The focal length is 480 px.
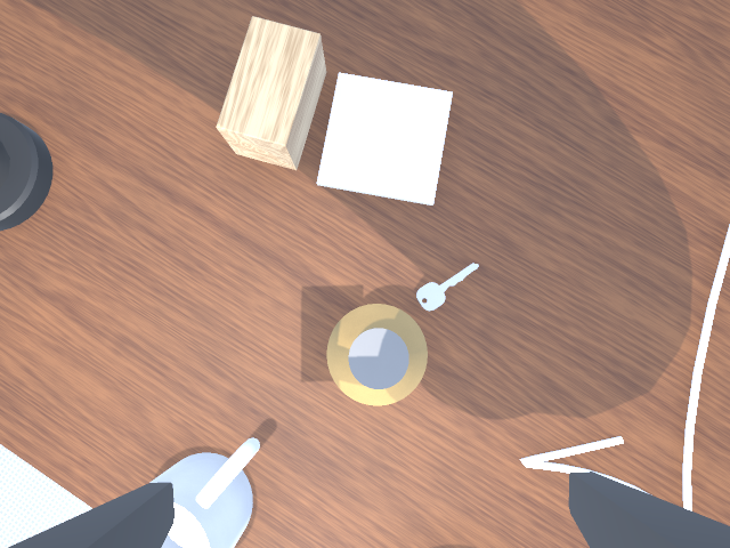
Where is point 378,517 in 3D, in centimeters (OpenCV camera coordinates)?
(0.9, 17.6, 34.6)

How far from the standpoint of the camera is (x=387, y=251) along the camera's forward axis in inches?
14.43

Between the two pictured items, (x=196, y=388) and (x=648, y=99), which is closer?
(x=196, y=388)

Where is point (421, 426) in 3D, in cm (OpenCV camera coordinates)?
(4.2, 11.2, 35.2)

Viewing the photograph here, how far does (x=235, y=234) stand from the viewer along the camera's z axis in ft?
1.209

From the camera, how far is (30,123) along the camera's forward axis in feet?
1.243

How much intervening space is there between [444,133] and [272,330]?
20.1 centimetres

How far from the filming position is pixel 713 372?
1.167ft

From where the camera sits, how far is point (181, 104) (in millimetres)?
380

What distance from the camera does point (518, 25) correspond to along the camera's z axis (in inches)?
15.20

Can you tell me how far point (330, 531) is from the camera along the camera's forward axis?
1.131 feet

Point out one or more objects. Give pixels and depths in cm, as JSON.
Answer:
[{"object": "mug", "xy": [201, 505], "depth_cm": 27.1}, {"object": "key", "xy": [437, 291], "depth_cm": 36.0}, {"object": "tile", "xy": [384, 138], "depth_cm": 37.1}, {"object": "block", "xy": [273, 93], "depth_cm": 32.6}, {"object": "bottle", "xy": [376, 354], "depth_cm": 23.7}]

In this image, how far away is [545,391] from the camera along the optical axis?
0.355 meters

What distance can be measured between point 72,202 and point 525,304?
1.170ft

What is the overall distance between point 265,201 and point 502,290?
19.4 cm

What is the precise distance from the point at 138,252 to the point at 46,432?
0.147 meters

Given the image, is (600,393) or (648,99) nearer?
(600,393)
